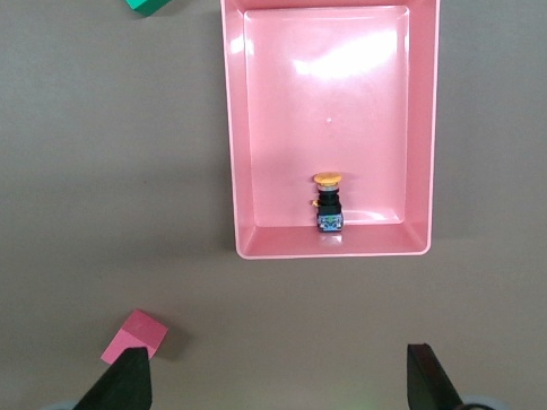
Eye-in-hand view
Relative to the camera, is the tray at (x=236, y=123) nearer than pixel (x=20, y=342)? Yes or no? yes
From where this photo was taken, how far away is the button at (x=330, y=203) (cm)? 60.6 cm
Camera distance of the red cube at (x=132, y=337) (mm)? 651 mm
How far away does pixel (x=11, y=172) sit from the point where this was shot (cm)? 65.5 cm
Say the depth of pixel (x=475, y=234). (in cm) 62.4 cm
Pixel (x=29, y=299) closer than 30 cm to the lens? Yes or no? no
